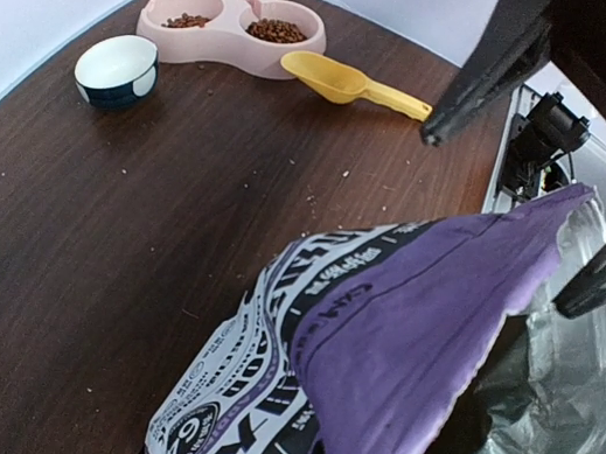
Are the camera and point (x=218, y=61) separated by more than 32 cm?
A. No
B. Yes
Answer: B
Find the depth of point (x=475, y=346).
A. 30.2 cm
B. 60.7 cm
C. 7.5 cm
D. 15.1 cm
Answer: C
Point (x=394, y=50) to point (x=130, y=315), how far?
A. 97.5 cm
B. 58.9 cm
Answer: B
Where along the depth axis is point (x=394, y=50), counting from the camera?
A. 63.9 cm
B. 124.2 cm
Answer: A
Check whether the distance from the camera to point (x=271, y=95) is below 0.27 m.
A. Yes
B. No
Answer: B
